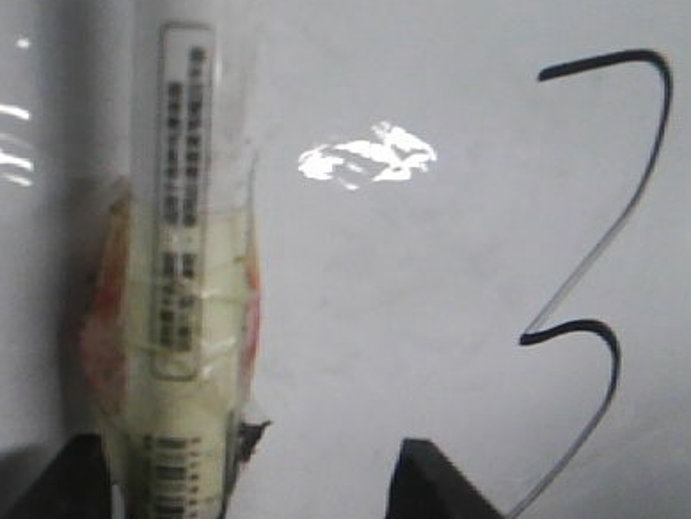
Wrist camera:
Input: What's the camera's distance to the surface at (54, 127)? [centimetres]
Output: 11.2 centimetres, roughly.
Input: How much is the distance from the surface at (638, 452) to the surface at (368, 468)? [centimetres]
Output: That's roughly 8.5 centimetres.
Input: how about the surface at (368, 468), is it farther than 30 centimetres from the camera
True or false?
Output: False
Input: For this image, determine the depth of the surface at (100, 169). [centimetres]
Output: It's roughly 11.7 centimetres from the lens.
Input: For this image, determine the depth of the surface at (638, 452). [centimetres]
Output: 22.2 centimetres, roughly.
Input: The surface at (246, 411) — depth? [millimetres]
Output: The camera is 148 millimetres from the surface at (246, 411).
